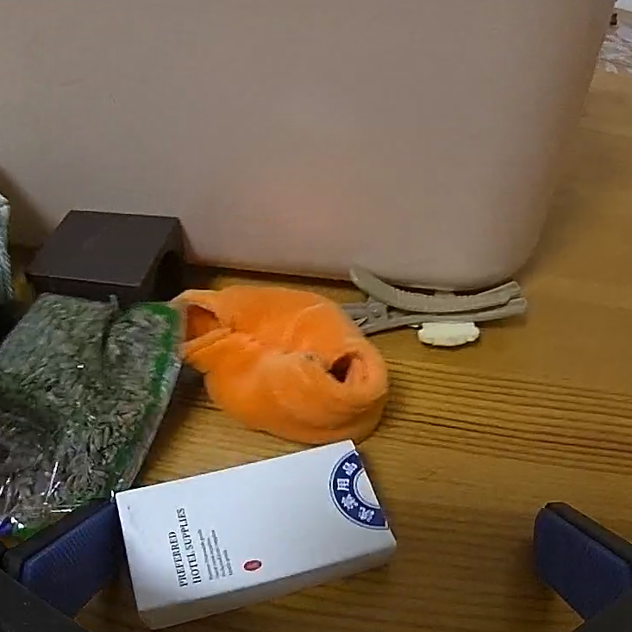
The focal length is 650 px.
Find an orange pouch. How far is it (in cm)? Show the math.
Location: (286, 363)
Opposite edges: (184, 359), (385, 370)
Apparent span = sqrt((385 - 184)^2 + (370 - 359)^2) = 201 px
Actual span ≈ 5.3 cm
Distance from the camera = focal length * actual span / apparent span = 650 * 5.3 / 201 = 17.1 cm
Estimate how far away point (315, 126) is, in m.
0.16
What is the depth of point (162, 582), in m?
0.13
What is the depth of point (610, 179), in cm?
27.4
